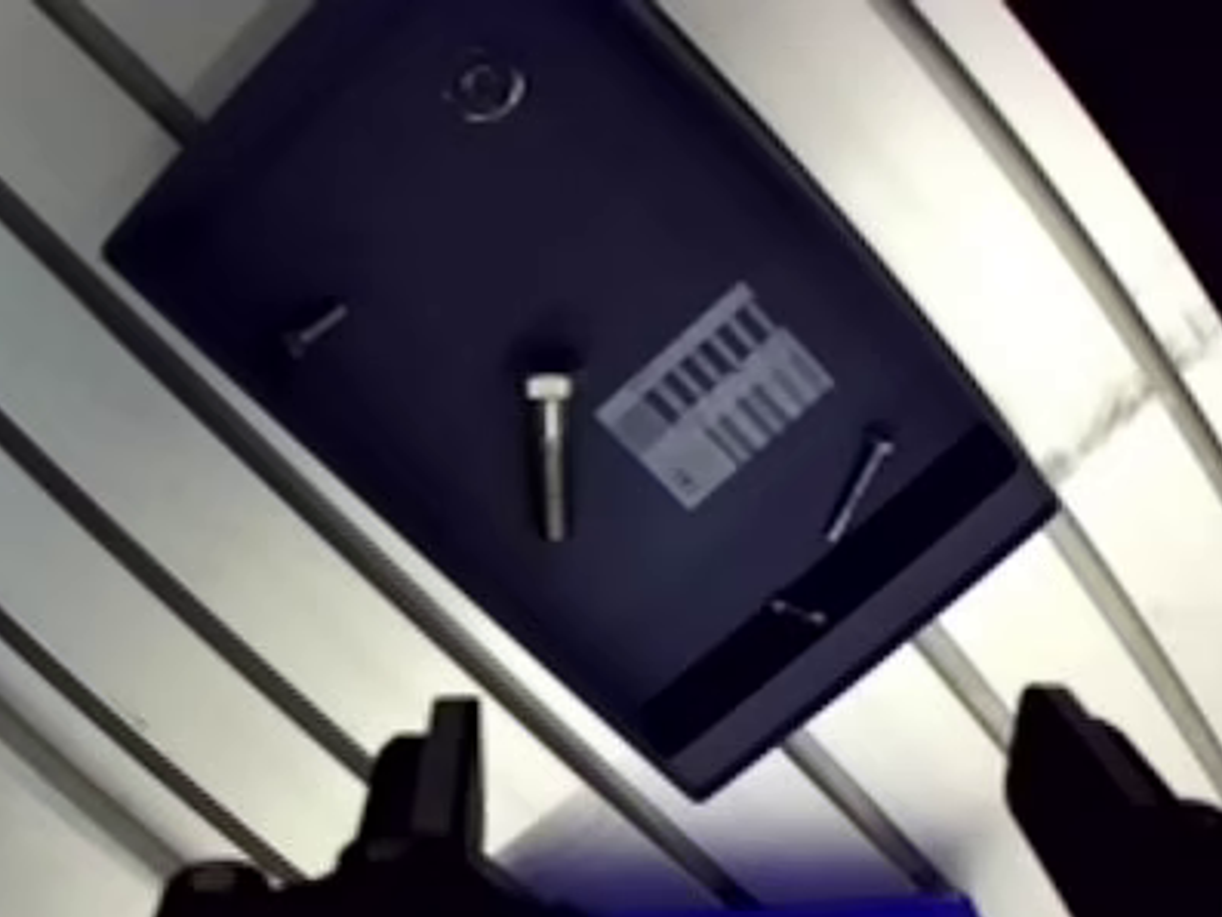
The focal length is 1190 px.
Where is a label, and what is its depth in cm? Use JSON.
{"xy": [715, 395], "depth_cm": 29.2}
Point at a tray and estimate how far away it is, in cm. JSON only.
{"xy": [389, 189], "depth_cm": 27.3}
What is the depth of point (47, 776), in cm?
34.5
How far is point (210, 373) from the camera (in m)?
0.299
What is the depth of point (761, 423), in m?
0.294
